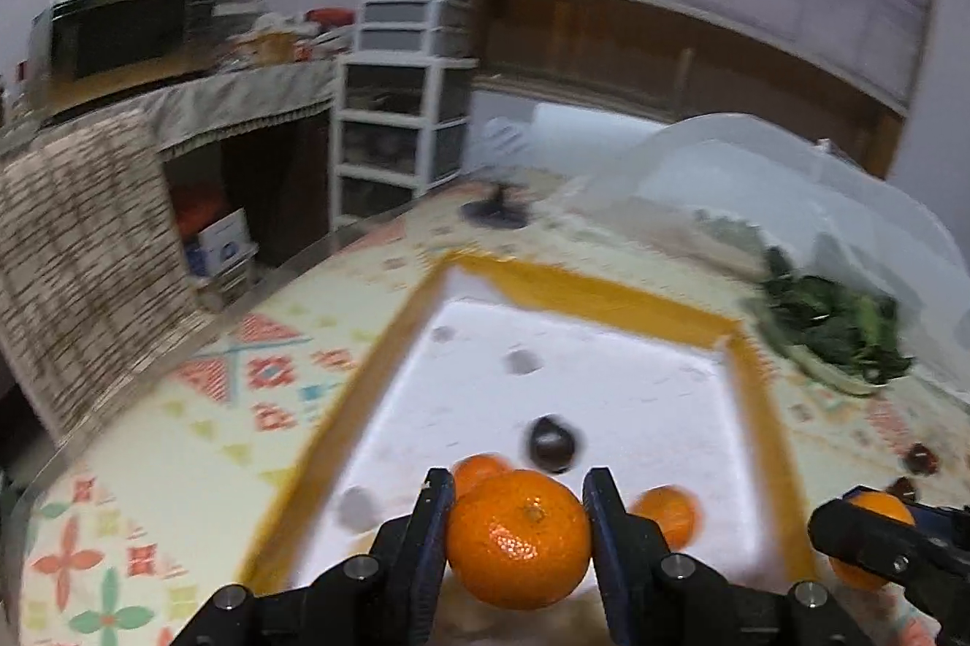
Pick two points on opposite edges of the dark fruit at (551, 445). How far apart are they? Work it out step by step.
Actual size ~ 2.6 cm
Opposite edges: (527, 436), (575, 454)
Size in pixels = sqrt((575 - 527)**2 + (454 - 436)**2) = 51 px
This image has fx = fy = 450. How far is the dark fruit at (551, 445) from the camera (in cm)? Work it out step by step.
Depth = focal length * actual size / size in pixels = 450 * 2.6 / 51 = 22.9 cm
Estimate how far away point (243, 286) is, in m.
1.288
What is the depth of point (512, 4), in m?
1.262
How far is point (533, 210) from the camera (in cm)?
51.3
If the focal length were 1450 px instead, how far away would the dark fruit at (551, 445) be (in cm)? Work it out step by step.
Depth = focal length * actual size / size in pixels = 1450 * 2.6 / 51 = 73.9 cm
